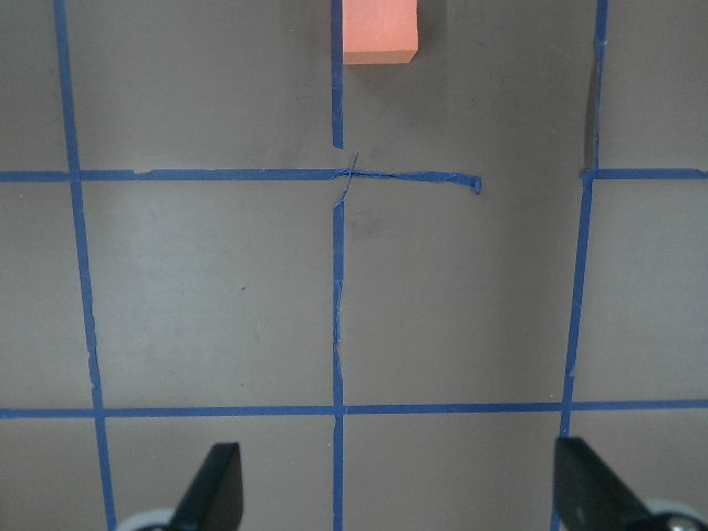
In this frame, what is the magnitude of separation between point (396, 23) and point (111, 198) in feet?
0.991

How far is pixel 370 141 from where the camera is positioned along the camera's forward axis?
478mm

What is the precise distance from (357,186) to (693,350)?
38.5 centimetres

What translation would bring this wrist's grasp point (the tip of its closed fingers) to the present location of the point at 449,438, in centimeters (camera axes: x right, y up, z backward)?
(8.7, -12.3, -38.1)

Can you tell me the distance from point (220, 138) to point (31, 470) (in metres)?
0.403

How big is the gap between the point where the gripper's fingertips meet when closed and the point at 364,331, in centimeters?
35.5

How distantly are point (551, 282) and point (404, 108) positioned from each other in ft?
0.731

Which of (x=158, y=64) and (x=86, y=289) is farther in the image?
(x=86, y=289)

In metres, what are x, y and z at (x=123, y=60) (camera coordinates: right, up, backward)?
(-0.208, 0.185, -0.458)

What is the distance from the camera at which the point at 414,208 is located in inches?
19.35

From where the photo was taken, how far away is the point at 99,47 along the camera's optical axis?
1.496 feet

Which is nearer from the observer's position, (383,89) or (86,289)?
(383,89)

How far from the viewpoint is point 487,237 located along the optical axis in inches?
19.64

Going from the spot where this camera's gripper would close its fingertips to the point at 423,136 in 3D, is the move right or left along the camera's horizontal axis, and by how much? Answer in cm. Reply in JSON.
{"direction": "right", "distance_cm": 5.1}

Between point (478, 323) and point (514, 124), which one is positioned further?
point (478, 323)

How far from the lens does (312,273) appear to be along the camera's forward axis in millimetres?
502

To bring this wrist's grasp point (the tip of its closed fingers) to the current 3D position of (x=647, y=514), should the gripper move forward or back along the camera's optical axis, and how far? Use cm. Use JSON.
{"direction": "back", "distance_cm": 4.9}

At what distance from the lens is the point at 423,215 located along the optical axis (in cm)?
49.3

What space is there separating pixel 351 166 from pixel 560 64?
0.212 metres

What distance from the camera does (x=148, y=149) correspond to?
47.5 centimetres

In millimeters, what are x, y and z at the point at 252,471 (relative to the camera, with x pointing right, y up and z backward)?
(-109, -217, -544)

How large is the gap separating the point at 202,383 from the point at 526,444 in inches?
13.56

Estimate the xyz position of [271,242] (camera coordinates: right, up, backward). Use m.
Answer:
(-0.081, 0.024, -0.495)

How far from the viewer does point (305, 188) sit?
486 mm

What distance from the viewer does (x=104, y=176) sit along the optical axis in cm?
47.9
